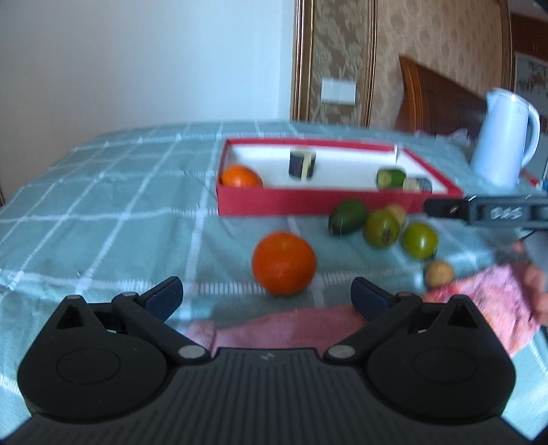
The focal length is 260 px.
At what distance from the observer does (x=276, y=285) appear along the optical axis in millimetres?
158

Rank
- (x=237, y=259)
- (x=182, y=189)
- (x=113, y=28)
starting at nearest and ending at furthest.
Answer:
(x=237, y=259), (x=182, y=189), (x=113, y=28)

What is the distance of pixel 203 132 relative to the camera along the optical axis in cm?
55.5

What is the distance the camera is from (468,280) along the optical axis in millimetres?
144

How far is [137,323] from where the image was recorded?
74 millimetres

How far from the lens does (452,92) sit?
1.142 meters

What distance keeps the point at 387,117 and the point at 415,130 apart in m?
0.163

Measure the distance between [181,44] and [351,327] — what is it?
3.011 feet

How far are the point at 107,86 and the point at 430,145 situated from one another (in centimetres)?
106.0

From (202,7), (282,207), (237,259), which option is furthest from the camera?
(202,7)

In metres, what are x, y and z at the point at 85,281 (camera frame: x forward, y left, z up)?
(0.159, 0.142, -0.051)

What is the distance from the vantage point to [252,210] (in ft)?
0.805

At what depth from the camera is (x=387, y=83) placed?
102.0cm

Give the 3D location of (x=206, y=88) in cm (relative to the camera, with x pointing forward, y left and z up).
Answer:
(80.1, 21.2, 45.2)

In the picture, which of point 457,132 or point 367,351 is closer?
point 367,351

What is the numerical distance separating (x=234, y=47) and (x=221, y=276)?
2.841ft

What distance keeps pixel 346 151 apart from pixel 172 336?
405 millimetres

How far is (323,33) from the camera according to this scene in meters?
0.751

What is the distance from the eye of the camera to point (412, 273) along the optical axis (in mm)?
186

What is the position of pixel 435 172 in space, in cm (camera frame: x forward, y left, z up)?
(32.6, -25.9, 6.9)

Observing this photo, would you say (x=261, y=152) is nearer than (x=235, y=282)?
No

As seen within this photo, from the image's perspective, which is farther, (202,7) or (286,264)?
(202,7)

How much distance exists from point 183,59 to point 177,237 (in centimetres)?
77.3
